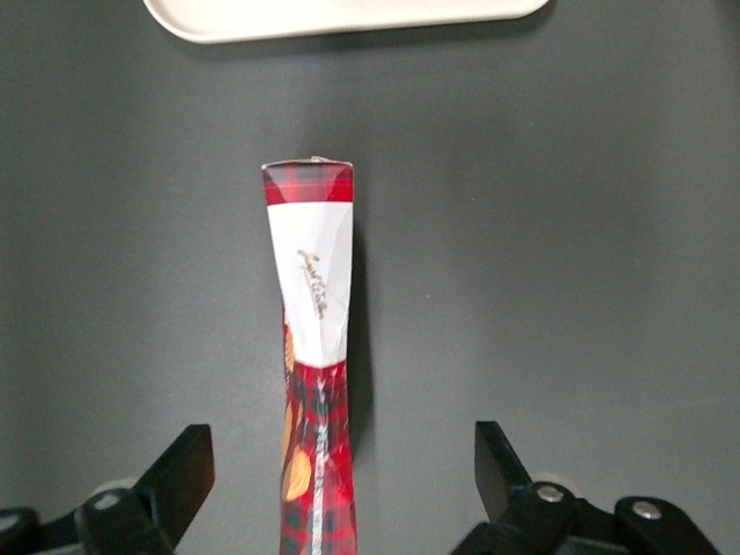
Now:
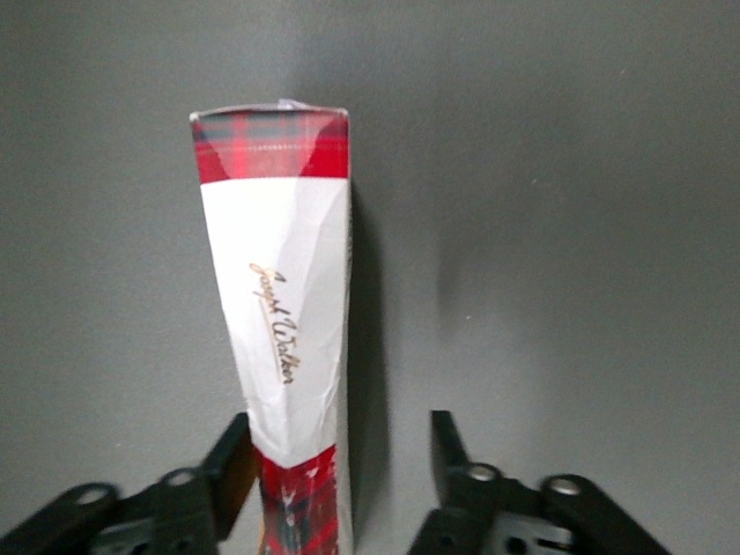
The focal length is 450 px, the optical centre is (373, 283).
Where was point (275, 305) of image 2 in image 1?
[313, 274]
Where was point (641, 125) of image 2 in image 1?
[545, 160]
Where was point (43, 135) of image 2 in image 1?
[120, 166]
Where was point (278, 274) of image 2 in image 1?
[315, 256]
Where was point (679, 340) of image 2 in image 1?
[577, 310]
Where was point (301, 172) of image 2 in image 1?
[326, 199]
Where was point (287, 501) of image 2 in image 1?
[320, 387]
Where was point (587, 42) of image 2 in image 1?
[506, 103]
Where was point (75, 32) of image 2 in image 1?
[146, 94]
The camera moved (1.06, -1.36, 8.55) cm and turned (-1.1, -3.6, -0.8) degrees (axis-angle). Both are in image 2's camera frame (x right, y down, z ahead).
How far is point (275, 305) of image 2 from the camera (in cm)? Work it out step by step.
Same point in image 1: (313, 274)
Lens distortion: small
Without the rotation = (313, 274) rotated by (1.1, 3.6, 0.8) degrees = (342, 265)
Parallax in x = 342 − 275 = 67 px
Pixels from centre = 342 − 373 = -31 px
Depth = (focal length × move right − pixels from centre × move ahead) ÷ parallax = (450 × 1.06 − (-31) × 8.55) ÷ 67 = (477 − (-265.05)) ÷ 67 = 742.05 ÷ 67 = 11.1 cm
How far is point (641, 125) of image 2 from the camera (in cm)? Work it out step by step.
Same point in image 1: (545, 160)
Lens distortion: small
Without the rotation = (545, 160) rotated by (1.1, 3.6, 0.8) degrees = (581, 150)
Parallax in x = 581 − 641 = -60 px
Pixels from centre = 581 − 373 = 208 px
Depth = (focal length × move right − pixels from centre × move ahead) ÷ parallax = (450 × 1.06 − 208 × 8.55) ÷ (-60) = (477 − 1778.4) ÷ (-60) = -1301.4 ÷ (-60) = 21.7 cm
